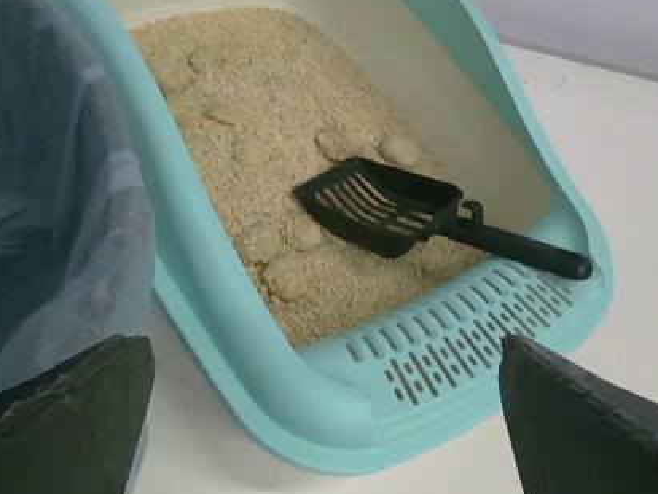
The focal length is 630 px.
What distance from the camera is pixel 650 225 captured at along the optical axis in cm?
64.7

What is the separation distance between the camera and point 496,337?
40.0 centimetres

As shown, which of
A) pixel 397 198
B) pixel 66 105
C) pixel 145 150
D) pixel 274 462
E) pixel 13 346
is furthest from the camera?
pixel 397 198

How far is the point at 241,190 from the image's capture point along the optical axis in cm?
49.5

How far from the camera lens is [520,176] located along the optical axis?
49.8cm

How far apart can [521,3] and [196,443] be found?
59.7 cm

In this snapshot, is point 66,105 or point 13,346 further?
point 66,105

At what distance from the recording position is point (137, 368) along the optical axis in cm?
13.9

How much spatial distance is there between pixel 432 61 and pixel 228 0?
21.5cm

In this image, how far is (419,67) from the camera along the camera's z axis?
1.870 feet

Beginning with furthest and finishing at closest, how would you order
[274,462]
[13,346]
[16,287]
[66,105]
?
[274,462], [16,287], [66,105], [13,346]

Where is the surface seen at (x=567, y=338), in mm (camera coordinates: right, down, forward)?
(162, 62, 423)

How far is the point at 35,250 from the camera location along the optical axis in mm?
284

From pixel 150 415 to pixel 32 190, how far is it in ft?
0.634

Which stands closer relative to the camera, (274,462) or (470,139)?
(274,462)

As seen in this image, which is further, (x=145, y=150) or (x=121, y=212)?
(x=145, y=150)

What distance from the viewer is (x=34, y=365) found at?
151mm

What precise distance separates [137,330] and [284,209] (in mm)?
317

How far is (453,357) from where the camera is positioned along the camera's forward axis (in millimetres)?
384

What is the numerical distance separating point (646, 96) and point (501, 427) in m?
0.500

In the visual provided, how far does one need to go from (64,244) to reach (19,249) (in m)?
0.037

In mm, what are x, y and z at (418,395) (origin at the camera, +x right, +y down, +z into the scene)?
(52, 87, 362)

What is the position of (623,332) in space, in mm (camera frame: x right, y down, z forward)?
(267, 77, 563)
